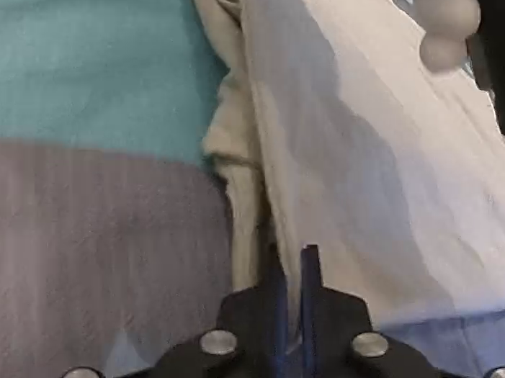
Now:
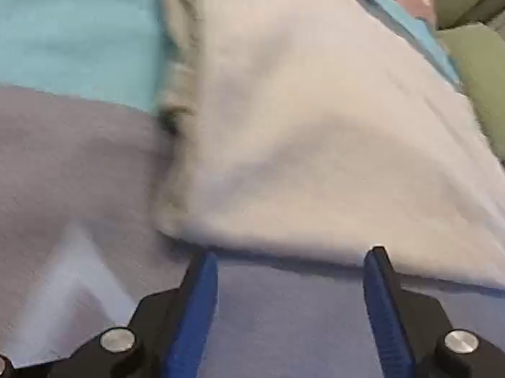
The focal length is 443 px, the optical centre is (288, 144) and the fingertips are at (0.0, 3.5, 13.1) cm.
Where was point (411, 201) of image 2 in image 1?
[463, 228]
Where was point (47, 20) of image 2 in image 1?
[52, 38]
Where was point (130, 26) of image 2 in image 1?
[156, 42]
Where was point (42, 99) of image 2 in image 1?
[53, 155]
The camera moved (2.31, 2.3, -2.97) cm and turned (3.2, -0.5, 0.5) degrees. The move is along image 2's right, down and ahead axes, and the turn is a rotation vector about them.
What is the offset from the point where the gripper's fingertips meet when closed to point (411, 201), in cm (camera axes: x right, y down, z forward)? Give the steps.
Same point in image 1: (463, 228)
Lens distortion: too large to triangulate
Estimated depth: about 24.4 cm
Right of the camera: about 7.0 cm
Down from the camera: about 3.2 cm
Offset = (right, down, depth) - fingertips = (7.0, 3.2, 24.4) - (0.0, 3.5, 13.1) = (7.0, -0.3, 11.3) cm
Would the fingertips close on that exact spot? no
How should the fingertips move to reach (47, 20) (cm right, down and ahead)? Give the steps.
Same point in image 1: (52, 38)
Lens distortion: too large to triangulate
Estimated depth: about 14.5 cm
Right of the camera: about -9.1 cm
Down from the camera: about -4.7 cm
Offset = (right, down, depth) - fingertips = (-9.1, -4.7, 14.5) - (0.0, 3.5, 13.1) = (-9.1, -8.2, 1.4) cm
Would the fingertips close on that exact spot? no
